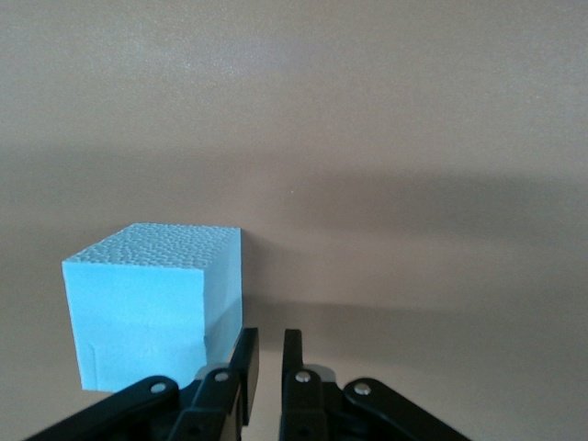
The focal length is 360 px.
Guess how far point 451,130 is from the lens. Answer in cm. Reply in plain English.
The z-distance from the camera to point 451,130 is 17 cm.

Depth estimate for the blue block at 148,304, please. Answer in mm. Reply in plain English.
The depth of the blue block at 148,304 is 140 mm.

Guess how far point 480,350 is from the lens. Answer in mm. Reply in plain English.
Looking through the camera, point 480,350 is about 197 mm away.

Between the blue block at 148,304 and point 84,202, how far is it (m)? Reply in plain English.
The blue block at 148,304 lies at a distance from point 84,202 of about 0.09 m.

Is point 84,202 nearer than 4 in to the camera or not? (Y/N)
N

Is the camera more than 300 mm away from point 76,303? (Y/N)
N

